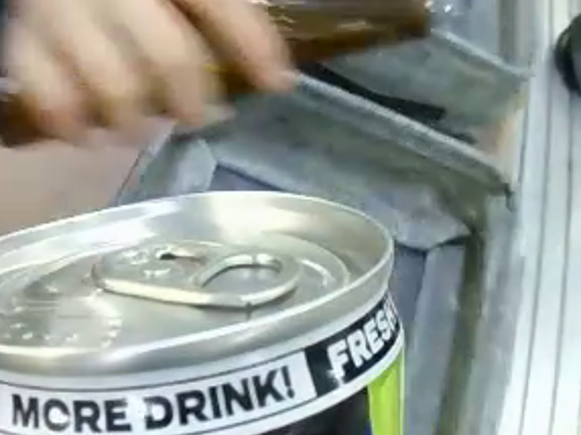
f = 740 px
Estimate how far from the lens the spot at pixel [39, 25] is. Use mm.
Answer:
265mm
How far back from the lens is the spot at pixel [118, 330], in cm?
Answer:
9.0cm
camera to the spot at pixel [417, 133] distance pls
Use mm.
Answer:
463mm
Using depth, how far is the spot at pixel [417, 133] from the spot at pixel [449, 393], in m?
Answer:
0.164m
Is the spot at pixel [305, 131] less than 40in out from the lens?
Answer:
Yes
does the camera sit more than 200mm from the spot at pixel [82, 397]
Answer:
No
